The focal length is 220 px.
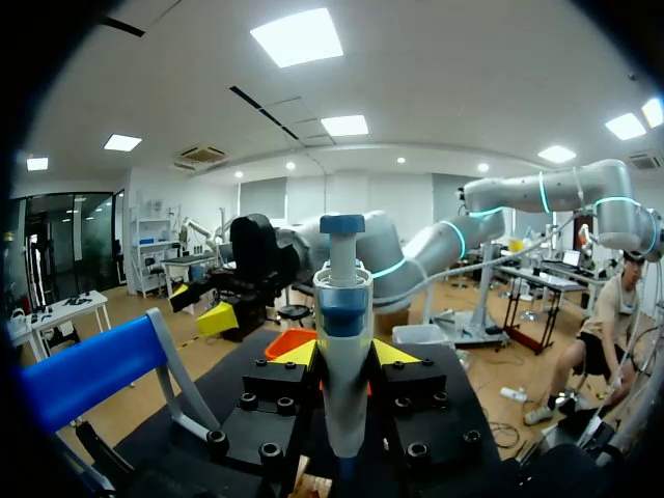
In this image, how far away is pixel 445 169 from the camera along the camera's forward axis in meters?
4.36

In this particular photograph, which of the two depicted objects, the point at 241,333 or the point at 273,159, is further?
the point at 273,159

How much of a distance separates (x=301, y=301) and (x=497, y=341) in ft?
8.73

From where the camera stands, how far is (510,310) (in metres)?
2.54

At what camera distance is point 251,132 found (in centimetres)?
272.4

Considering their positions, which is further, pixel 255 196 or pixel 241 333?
pixel 255 196

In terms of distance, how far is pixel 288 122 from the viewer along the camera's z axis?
2.60 meters

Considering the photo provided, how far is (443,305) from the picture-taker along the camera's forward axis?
307.2cm

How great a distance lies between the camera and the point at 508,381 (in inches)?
46.41

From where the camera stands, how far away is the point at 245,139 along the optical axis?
2.94 metres

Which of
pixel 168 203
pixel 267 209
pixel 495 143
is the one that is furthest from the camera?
pixel 267 209

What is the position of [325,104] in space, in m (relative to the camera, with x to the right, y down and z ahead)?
(-0.206, -1.851, 2.154)

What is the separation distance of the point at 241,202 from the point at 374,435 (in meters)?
6.76

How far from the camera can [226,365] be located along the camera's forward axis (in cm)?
50.9

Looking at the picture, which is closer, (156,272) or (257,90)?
(257,90)

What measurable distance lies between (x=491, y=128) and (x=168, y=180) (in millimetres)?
6047

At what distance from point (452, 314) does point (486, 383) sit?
117.4 cm

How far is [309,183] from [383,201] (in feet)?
6.40

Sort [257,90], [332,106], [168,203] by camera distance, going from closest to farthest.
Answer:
[257,90], [332,106], [168,203]

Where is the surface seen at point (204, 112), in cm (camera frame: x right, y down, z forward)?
(-166.8, -178.0, 183.2)

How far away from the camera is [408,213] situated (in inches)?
199.35

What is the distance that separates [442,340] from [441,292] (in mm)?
2413

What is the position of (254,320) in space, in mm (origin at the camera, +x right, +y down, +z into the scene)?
(-1077, 748, 2485)
